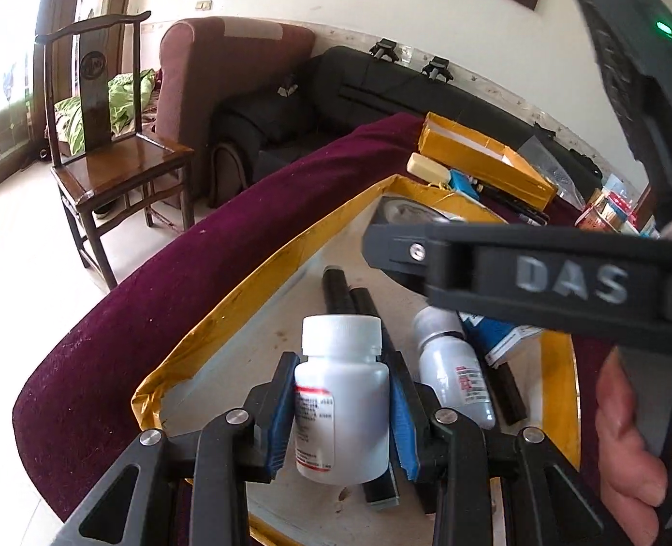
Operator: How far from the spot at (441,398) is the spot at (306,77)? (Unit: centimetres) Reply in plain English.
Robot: From the spot at (306,77) to the spot at (441,398) it is 170.3 centimetres.
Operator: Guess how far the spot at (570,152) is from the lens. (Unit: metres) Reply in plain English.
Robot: Measured from the camera, the spot at (570,152) is 1.224 metres away.
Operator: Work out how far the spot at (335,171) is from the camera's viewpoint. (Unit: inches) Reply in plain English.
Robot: The distance between the lens and the spot at (335,171) is 11.9 inches.
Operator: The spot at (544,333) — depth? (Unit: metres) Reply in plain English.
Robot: The depth of the spot at (544,333) is 0.194 metres.
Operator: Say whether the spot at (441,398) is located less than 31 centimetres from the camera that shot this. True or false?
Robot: true
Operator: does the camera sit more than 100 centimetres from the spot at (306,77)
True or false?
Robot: true
